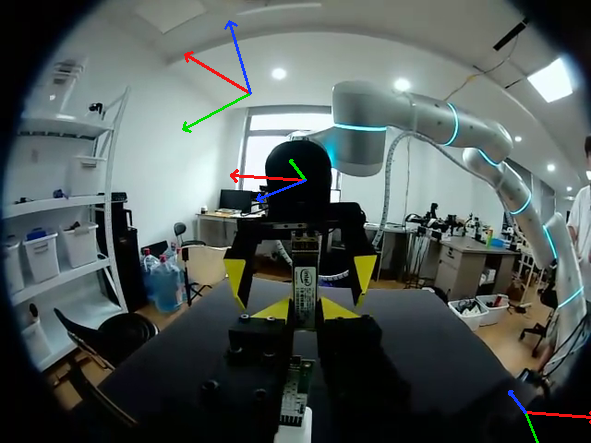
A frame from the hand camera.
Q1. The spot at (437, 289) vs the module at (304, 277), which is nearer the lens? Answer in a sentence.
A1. Comparing the spot at (437, 289) and the module at (304, 277), the smaller distance from the camera belongs to the module at (304, 277).

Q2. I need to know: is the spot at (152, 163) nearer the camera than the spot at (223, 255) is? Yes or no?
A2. no

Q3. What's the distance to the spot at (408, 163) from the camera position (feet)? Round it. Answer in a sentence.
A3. The range from the camera to the spot at (408, 163) is 8 ft.

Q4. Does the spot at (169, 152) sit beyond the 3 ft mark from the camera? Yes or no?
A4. yes

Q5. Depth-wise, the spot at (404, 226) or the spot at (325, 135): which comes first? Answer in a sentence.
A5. Comparing how far the spot at (404, 226) and the spot at (325, 135) are from the camera, the nearer is the spot at (325, 135).

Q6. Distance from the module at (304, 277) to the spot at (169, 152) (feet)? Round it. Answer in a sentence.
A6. The module at (304, 277) lies at a distance from the spot at (169, 152) of about 8 ft.

